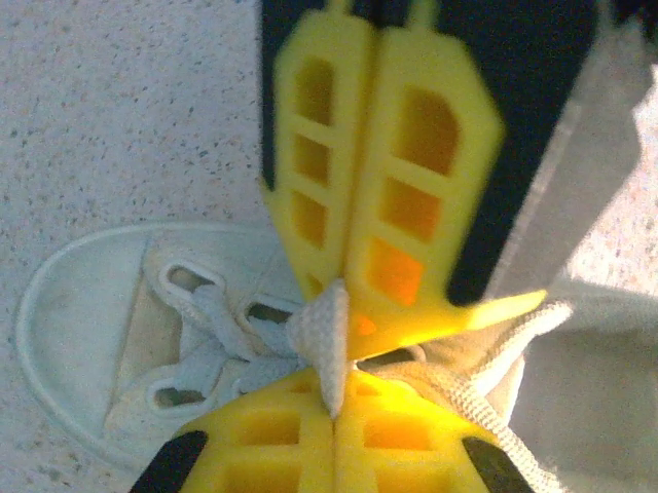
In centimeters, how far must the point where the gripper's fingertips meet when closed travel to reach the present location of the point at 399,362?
1.7

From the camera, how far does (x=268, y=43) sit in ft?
0.228

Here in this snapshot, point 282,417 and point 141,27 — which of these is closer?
point 282,417

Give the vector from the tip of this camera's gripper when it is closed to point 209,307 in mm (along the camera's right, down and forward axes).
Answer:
(-37, -16, 25)

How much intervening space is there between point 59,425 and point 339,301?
4.49 inches

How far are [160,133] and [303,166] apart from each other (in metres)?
0.164

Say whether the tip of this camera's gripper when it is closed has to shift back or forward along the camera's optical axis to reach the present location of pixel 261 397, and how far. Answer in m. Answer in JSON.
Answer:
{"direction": "back", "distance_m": 0.017}

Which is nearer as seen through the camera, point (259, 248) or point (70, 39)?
point (259, 248)

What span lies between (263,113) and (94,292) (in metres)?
0.093

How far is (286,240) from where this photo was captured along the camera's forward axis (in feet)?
0.274

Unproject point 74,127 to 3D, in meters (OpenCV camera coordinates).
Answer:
(-0.136, -0.063, 0.212)

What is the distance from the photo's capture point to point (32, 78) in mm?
223

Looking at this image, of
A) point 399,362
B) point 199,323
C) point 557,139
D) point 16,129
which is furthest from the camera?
point 16,129

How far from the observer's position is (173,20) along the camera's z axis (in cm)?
23.3

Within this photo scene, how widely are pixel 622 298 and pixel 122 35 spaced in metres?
0.271

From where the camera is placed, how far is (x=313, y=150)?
0.241 ft

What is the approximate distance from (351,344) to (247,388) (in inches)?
1.70

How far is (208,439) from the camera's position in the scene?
0.063m

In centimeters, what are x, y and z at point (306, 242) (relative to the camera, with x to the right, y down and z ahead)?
(-0.4, -0.1, 7.9)

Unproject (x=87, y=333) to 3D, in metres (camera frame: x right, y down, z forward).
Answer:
(-0.077, 0.028, 0.127)

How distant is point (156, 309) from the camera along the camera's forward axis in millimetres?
130

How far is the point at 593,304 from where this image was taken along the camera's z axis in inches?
3.90

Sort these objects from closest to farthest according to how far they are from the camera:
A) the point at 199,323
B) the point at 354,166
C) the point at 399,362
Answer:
the point at 354,166 → the point at 399,362 → the point at 199,323

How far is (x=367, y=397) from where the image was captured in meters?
0.076

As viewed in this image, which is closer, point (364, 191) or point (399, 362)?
point (364, 191)

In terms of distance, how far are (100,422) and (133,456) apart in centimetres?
1.5

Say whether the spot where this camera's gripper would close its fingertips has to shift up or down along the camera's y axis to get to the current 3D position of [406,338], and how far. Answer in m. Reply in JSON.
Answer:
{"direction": "up", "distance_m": 0.019}
